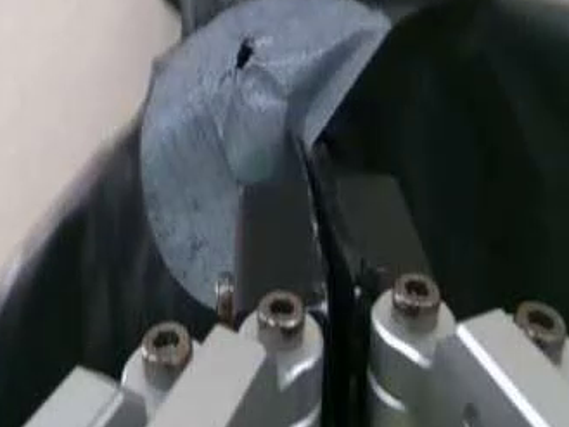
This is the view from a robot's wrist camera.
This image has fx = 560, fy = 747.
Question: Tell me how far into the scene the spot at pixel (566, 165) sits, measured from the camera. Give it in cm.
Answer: 14.4

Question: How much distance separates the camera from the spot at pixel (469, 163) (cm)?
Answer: 15.0

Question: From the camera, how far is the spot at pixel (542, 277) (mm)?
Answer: 147

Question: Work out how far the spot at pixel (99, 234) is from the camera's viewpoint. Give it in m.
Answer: 0.183

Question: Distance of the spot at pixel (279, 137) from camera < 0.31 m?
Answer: Yep.

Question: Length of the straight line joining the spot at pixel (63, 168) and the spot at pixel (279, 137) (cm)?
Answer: 17.0

